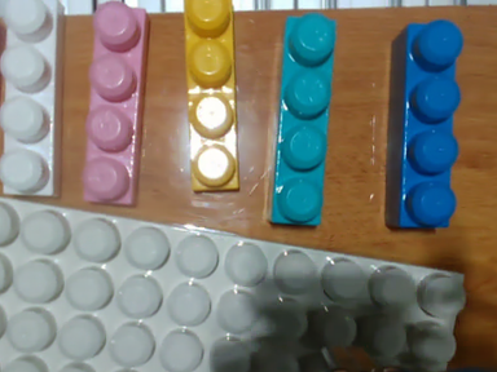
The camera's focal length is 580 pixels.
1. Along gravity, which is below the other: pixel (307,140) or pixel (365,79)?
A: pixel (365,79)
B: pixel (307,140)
A
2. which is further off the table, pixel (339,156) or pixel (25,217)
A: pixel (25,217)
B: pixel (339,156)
A
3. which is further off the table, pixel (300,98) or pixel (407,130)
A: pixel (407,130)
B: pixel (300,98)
B
